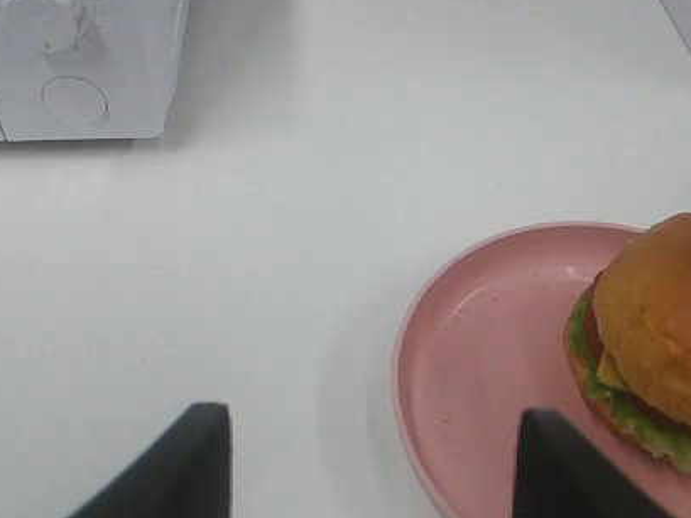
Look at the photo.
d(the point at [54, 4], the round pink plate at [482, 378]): 28.0 centimeters
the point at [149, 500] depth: 8.9 centimeters
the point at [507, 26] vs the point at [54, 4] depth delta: 18.9 centimeters
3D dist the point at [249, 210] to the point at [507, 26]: 25.7 centimeters
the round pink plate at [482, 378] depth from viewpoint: 40.5 centimeters
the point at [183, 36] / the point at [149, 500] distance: 55.5 centimeters
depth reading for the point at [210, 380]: 41.5 centimeters
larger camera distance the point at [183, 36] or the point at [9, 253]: the point at [183, 36]
